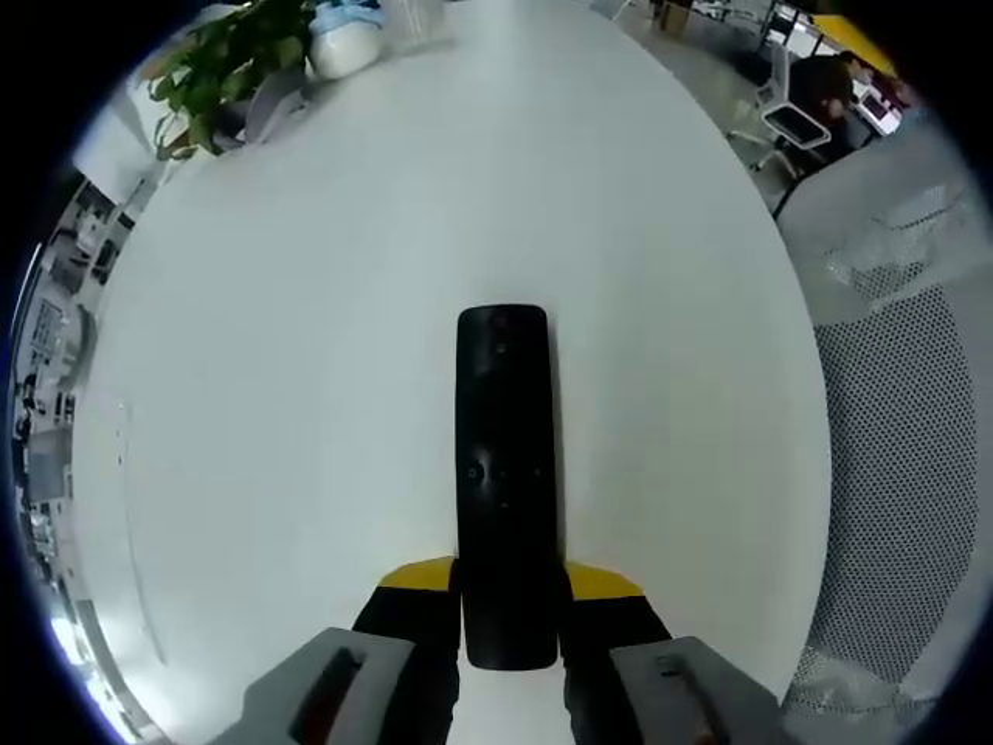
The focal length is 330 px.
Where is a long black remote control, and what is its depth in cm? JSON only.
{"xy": [505, 427], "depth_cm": 11.4}
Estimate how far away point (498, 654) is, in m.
0.09
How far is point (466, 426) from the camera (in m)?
0.12
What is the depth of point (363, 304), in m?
0.15
